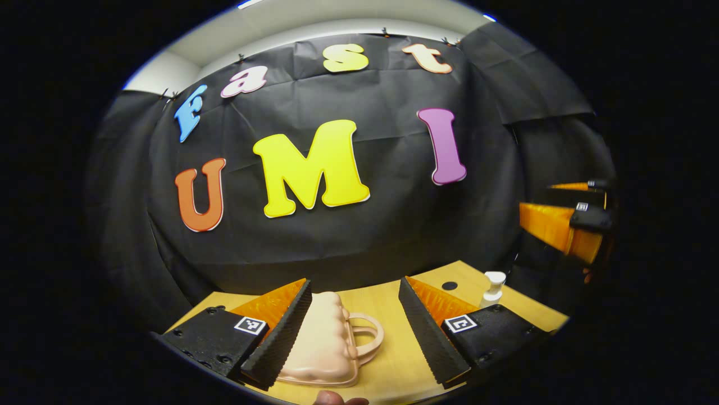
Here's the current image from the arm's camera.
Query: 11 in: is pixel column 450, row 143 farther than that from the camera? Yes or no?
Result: yes
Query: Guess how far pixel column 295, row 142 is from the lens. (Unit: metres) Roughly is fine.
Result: 0.46
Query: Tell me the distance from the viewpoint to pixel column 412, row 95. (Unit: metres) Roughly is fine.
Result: 0.48
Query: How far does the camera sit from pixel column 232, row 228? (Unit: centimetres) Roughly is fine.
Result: 47
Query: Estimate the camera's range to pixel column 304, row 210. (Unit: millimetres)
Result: 487
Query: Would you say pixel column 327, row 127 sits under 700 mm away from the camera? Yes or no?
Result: yes
